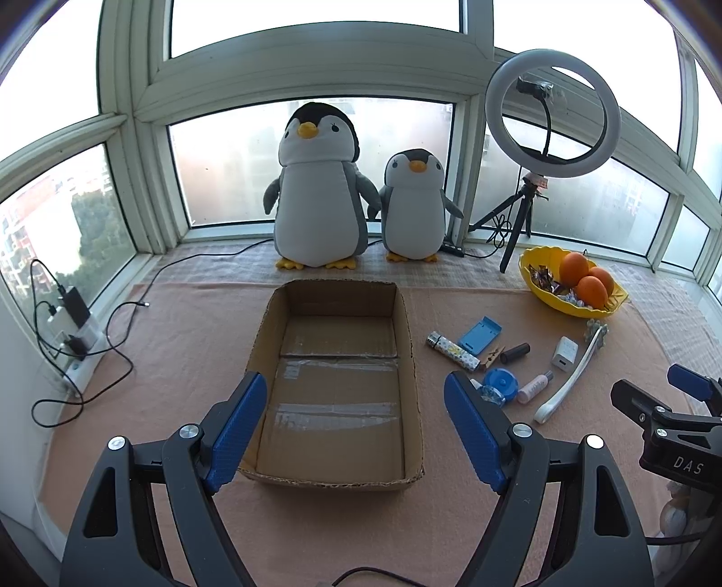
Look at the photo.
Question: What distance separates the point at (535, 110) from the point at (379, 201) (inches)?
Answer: About 15.1 in.

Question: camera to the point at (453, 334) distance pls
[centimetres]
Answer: Roughly 39.1 cm.

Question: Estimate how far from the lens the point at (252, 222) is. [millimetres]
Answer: It's roughly 624 mm from the lens.

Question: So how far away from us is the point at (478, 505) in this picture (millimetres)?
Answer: That's 209 mm.

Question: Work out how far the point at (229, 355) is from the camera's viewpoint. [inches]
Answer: The point at (229, 355) sits about 14.1 in away.

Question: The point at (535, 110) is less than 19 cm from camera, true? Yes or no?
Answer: no

